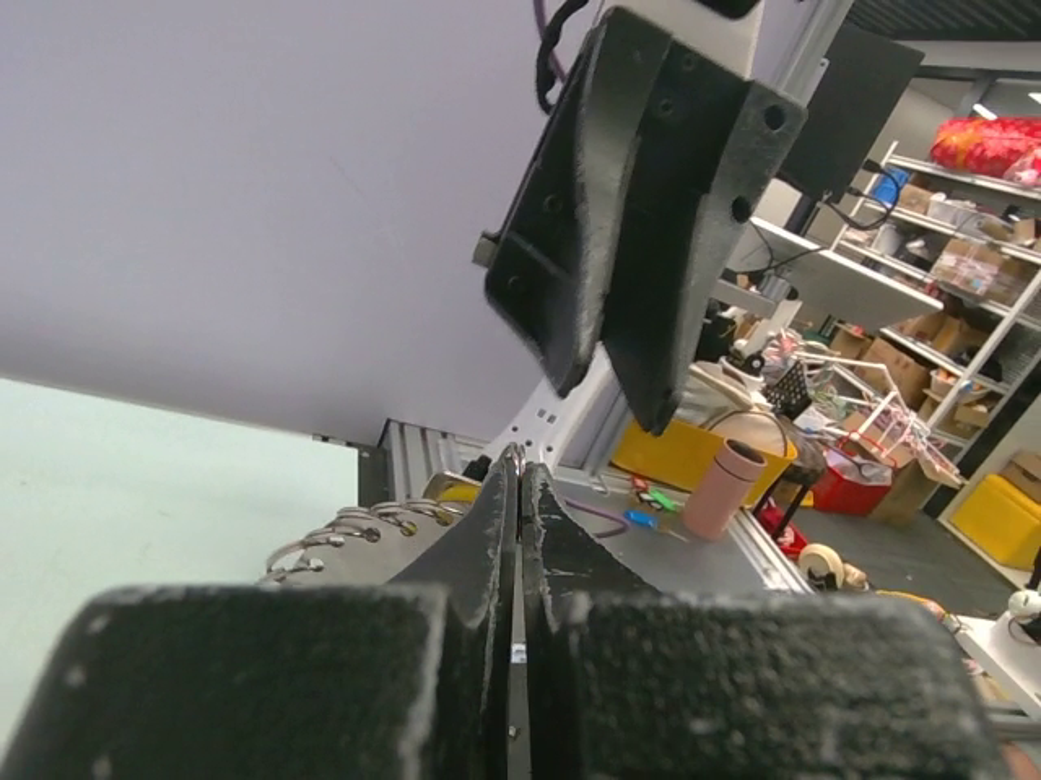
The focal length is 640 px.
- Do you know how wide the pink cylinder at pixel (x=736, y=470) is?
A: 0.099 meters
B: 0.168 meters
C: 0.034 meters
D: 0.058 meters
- D
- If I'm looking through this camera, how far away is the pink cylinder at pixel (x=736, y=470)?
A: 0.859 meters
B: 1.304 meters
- A
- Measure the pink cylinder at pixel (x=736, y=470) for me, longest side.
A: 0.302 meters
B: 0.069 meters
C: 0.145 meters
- C
